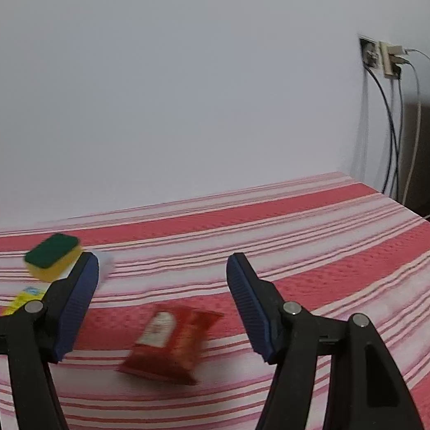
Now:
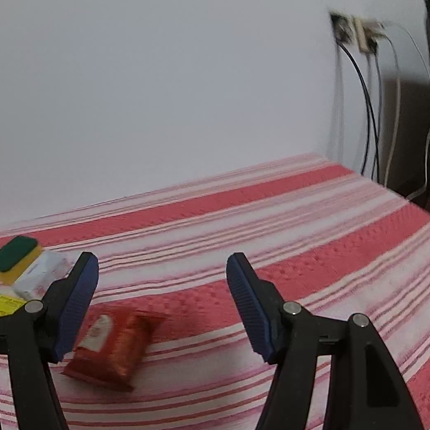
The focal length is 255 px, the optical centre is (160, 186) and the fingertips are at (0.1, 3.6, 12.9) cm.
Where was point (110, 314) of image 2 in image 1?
[171, 312]
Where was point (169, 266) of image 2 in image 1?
[215, 269]
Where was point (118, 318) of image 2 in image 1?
[181, 314]
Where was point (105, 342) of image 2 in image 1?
[169, 338]
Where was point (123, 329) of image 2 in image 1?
[186, 325]
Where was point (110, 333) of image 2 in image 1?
[174, 329]
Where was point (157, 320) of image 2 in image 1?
[215, 317]
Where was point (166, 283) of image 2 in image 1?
[215, 285]
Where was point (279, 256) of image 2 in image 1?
[316, 263]
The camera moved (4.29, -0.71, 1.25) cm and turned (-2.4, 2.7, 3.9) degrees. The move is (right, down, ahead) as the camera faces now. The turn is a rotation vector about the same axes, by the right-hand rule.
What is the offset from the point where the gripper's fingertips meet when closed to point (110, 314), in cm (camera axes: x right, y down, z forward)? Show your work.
Same point in image 1: (171, 312)
Lens distortion: too large to triangulate
Depth by eye ≈ 17.3 cm
Right of the camera ≈ -3.7 cm
Down from the camera ≈ 9.7 cm
Offset = (right, down, depth) − fingertips = (-3.7, 9.7, 17.3) − (0.1, 3.6, 12.9) = (-3.8, 6.1, 4.4) cm
Between the fingers? no
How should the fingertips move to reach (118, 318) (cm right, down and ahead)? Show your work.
Same point in image 1: (181, 314)
Lens distortion: too large to triangulate
Depth by eye ≈ 16.7 cm
Right of the camera ≈ -3.0 cm
Down from the camera ≈ 9.6 cm
Offset = (right, down, depth) − fingertips = (-3.0, 9.6, 16.7) − (0.1, 3.6, 12.9) = (-3.1, 6.0, 3.8) cm
Between the fingers? no
